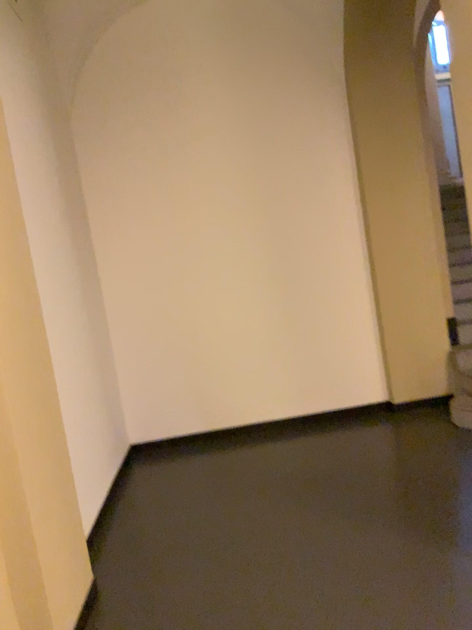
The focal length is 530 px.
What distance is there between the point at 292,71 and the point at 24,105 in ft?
8.24

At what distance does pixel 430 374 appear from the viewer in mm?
4504

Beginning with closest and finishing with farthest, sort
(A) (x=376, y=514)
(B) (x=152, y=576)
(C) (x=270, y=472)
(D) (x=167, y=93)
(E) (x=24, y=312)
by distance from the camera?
(E) (x=24, y=312), (B) (x=152, y=576), (A) (x=376, y=514), (C) (x=270, y=472), (D) (x=167, y=93)

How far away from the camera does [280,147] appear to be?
4449 mm

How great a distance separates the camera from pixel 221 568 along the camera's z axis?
2641mm

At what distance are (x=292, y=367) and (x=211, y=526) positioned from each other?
1.78 m

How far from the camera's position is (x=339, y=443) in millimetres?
4145

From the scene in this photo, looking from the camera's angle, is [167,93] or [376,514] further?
[167,93]

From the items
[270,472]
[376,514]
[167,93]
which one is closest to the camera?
[376,514]

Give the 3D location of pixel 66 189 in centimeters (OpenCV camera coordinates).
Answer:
(-120, -84, 374)

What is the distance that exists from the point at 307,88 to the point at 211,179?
3.63 ft

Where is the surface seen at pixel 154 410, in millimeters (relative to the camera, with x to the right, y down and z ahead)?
(-690, 886, 4535)

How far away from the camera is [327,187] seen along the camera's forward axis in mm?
4480

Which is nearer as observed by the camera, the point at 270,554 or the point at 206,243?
the point at 270,554

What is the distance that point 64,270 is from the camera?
3.30 meters

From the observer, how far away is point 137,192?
4422 mm

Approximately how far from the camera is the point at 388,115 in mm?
4324

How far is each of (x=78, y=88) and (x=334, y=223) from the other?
2402mm

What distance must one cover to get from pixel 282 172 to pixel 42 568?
3.47 m

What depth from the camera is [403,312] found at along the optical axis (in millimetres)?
4430

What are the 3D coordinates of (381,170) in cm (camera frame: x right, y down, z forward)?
(122, -115, 438)

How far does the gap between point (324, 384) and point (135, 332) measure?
5.57 feet

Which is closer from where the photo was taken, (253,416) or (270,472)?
(270,472)
